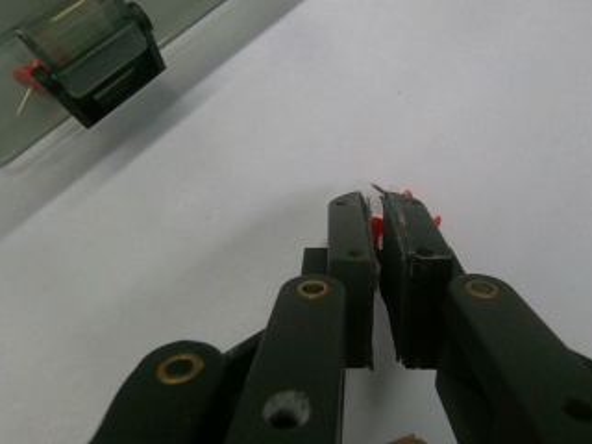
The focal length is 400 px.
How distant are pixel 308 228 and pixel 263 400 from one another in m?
0.068

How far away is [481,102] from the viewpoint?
125 millimetres

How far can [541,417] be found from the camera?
4.4cm

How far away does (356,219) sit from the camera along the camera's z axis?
0.088 meters

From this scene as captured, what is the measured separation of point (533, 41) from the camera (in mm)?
131

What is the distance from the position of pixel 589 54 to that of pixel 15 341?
0.194 meters

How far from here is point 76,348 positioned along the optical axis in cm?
10.4

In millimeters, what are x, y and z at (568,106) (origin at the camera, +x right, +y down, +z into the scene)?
(91, -39, 126)

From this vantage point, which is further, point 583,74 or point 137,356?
point 583,74

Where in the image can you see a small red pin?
(376, 226)

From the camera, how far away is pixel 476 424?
6.2 centimetres

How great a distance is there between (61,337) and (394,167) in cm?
10.0

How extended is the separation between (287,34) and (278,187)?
1.98 inches

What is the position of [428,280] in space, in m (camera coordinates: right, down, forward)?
(0.025, 0.011, 0.074)

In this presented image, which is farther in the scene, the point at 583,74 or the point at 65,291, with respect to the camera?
the point at 583,74

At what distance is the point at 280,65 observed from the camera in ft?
0.407

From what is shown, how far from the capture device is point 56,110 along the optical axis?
4.15 inches
